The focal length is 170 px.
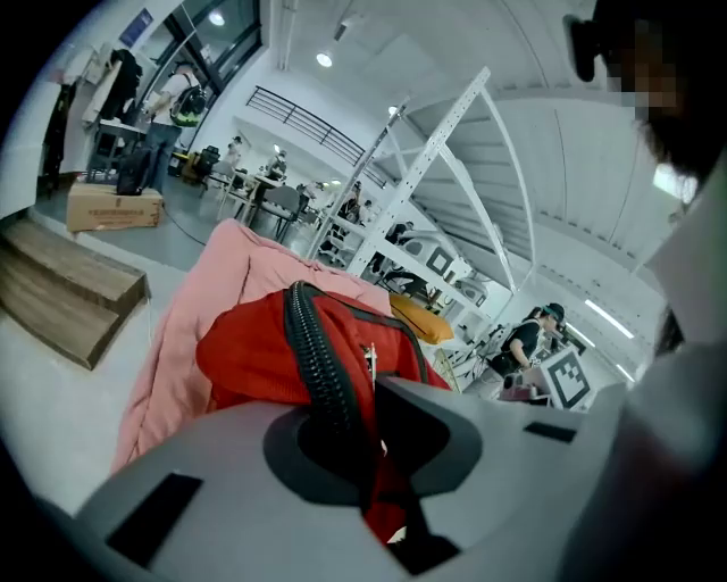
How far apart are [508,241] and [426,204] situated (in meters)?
1.170

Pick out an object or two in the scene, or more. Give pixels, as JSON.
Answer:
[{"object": "pink seat", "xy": [193, 307]}, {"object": "black zip", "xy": [324, 376]}]

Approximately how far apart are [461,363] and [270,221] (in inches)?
149.23

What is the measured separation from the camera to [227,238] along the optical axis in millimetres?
381

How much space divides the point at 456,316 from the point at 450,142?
6.415ft

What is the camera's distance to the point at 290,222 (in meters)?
2.333

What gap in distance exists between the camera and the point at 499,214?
3.921 feet

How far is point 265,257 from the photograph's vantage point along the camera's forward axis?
45.3 cm

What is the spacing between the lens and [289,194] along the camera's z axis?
1.831 m

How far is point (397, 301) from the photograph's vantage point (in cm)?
117.4

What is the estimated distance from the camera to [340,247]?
2.915m

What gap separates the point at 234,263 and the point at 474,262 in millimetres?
1979

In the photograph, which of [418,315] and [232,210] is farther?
[232,210]

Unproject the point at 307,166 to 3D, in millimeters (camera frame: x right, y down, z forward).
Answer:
(-1723, -3798, 4411)

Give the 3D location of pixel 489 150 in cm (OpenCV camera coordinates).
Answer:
(71.9, -80.5, 68.1)

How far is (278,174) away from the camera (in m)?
2.870

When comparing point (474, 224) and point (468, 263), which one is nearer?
point (474, 224)

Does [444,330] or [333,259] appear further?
[333,259]
